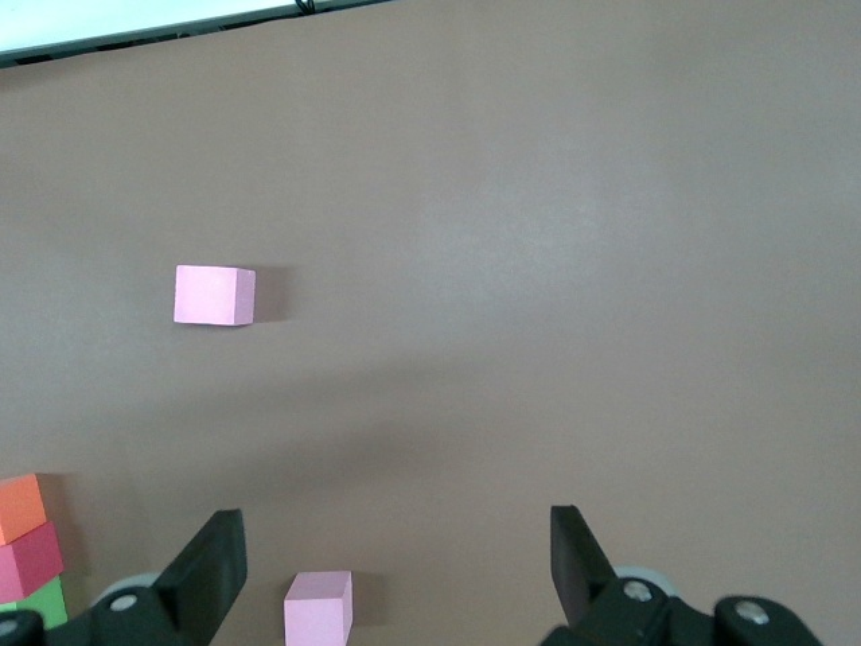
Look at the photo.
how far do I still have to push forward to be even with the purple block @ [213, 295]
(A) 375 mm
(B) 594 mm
(A) 375 mm
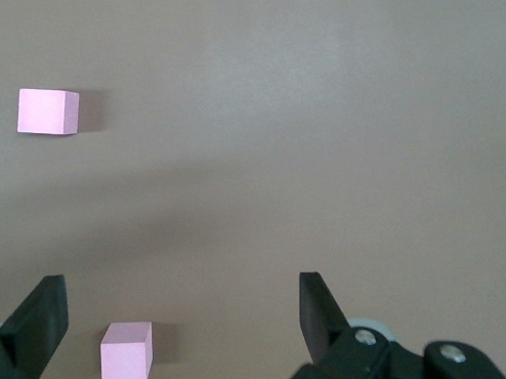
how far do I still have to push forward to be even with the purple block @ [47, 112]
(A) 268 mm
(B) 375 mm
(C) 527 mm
(B) 375 mm
